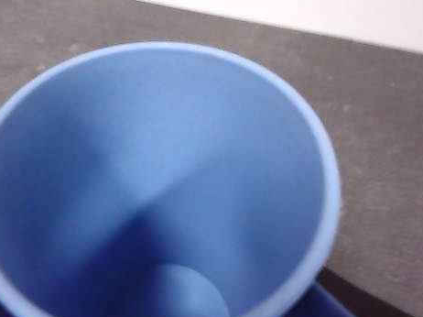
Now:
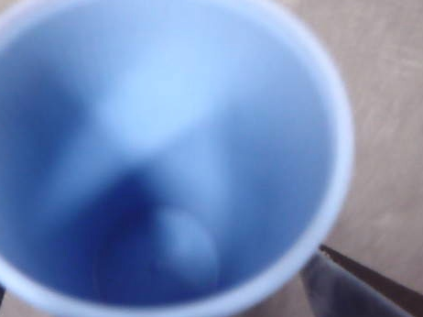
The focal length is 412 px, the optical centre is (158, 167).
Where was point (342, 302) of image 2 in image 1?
on the gripper
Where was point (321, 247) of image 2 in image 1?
on the gripper
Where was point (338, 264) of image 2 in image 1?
on the gripper
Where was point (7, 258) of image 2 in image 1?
on the gripper
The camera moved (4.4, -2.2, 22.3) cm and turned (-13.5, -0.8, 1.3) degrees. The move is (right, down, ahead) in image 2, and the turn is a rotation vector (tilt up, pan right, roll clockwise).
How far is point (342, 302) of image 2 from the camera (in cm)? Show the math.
In image 1: it moves with the camera, so can't triangulate
Depth by eye ~ 10.8 cm
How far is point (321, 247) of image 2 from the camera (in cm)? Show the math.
In image 1: it moves with the camera, so can't triangulate
Depth by eye ~ 12.3 cm
